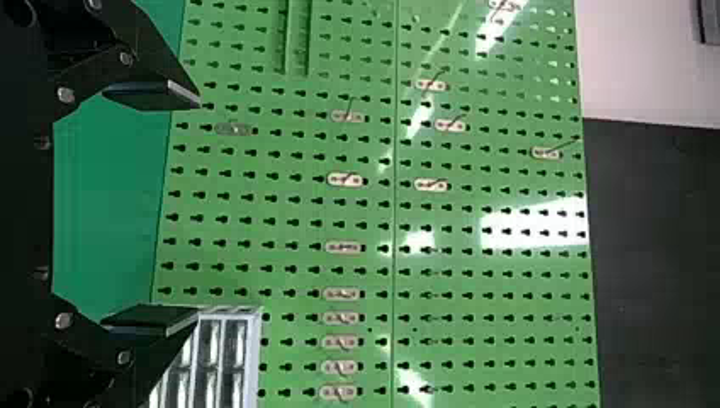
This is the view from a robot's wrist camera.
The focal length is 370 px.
Measure the surface at <661, 104> to the surface at <304, 130>, straight line. Report lengths in millimeters.
=> approximately 1148 millimeters
Would you say the surface at <661, 104> sits under 2000 millimeters away from the camera? Write 1 for yes and 0 for no.
=> 1
Estimate depth: the surface at <420, 96>. Report lengths in millimeters.
=> approximately 882 millimeters
